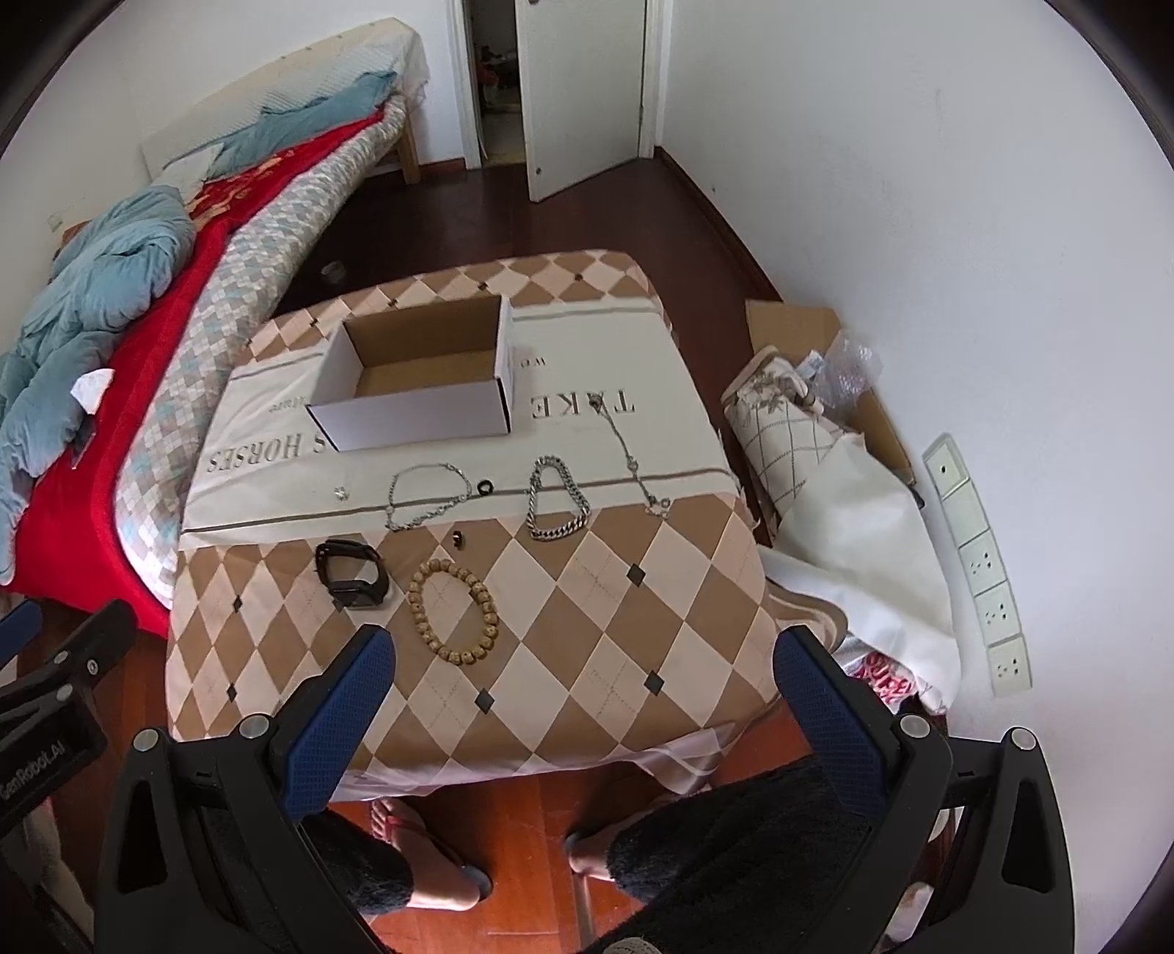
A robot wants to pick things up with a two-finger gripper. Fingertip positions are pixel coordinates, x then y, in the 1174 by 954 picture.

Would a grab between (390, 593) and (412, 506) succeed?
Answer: No

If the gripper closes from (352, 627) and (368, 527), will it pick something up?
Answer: Yes

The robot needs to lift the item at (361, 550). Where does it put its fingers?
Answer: [[340, 616], [359, 534]]

